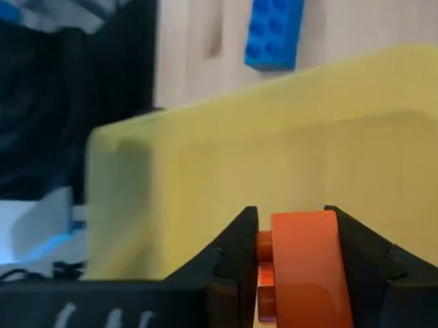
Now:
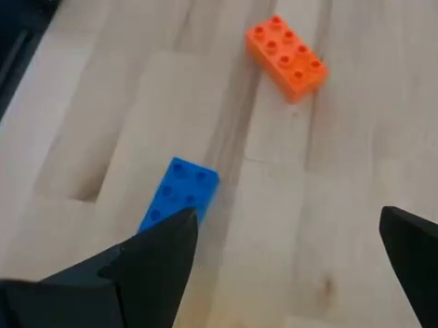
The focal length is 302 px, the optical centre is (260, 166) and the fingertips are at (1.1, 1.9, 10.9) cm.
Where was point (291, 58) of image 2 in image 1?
out of view
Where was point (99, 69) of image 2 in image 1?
out of view
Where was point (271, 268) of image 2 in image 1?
[377, 36]
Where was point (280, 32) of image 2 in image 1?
out of view
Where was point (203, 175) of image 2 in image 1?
out of view
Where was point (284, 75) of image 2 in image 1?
out of view
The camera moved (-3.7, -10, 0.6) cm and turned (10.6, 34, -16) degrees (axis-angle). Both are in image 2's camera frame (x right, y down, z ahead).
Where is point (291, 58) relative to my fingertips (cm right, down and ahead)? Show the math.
Match in image 1: out of view, so can't triangulate
Depth: about 22.0 cm
Right of the camera = (x - centre x) * depth / focal length = (291 - 260) * 22.0 / 302 = 2.3 cm
Down from the camera = (y - centre y) * depth / focal length = (58 - 166) * 22.0 / 302 = -7.9 cm
Offset = (right, down, depth) - fingertips = (2.3, -7.9, 22.0) - (1.1, 1.9, 10.9) = (1.2, -9.8, 11.1) cm
Between the fingers? no
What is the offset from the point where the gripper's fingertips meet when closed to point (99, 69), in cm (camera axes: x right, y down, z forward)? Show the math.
Match in image 1: out of view, so can't triangulate
Depth: about 23.5 cm
Right of the camera: about -12.7 cm
Down from the camera: about -7.7 cm
Offset = (right, down, depth) - fingertips = (-12.7, -7.7, 23.5) - (1.1, 1.9, 10.9) = (-13.8, -9.6, 12.6) cm
Between the fingers? no
